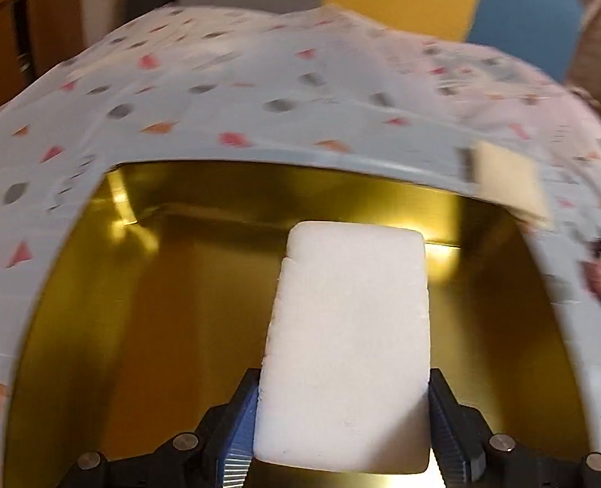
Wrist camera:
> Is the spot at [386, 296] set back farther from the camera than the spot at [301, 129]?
no
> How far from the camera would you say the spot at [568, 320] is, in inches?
8.4 inches
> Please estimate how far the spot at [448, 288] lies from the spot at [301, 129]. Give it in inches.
7.9 inches
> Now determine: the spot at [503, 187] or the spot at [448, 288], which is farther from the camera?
the spot at [503, 187]
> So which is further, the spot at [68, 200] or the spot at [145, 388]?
the spot at [68, 200]
